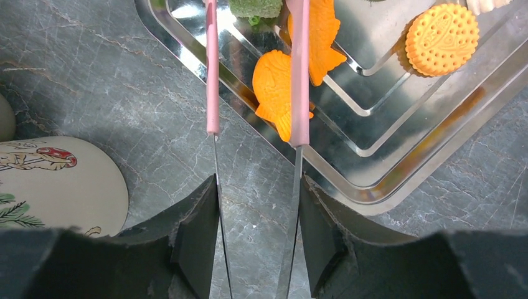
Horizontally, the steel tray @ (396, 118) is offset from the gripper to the right.
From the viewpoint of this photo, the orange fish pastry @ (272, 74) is 7 inches away.
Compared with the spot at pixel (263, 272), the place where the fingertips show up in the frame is higher.
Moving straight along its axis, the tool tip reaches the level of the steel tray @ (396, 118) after 3 inches.
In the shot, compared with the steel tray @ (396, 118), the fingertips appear lower.
